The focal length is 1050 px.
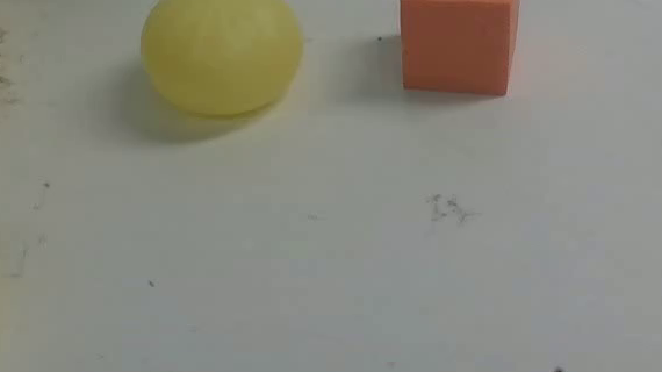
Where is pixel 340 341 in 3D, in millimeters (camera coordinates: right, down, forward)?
(3, 42, 281)

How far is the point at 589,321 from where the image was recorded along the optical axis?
0.919 ft

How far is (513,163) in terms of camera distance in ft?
1.076

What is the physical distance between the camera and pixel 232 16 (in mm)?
335

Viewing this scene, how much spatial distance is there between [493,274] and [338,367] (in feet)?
0.172

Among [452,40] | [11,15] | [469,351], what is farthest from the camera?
[11,15]

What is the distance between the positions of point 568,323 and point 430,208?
0.185ft

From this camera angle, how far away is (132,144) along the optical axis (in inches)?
13.80

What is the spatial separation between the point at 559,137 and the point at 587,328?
7.7 centimetres

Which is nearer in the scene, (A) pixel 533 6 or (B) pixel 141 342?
(B) pixel 141 342

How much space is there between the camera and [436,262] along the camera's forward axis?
30.0 centimetres

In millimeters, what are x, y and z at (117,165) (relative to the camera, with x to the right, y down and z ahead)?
(-70, -7, 343)

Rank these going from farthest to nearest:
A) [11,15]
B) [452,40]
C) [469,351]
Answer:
[11,15], [452,40], [469,351]

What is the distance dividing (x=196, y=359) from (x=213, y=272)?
3.2 cm

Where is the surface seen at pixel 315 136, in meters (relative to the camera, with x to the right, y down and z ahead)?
(-0.005, -0.016, 0.346)

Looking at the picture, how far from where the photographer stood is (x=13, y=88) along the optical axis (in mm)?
380

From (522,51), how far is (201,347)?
0.160m

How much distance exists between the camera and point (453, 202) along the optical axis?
317 millimetres

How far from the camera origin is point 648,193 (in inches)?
12.35

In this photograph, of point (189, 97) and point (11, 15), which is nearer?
point (189, 97)

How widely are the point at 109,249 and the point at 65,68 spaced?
0.334ft

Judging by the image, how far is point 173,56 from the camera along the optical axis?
1.099 ft

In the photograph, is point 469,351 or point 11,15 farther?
point 11,15
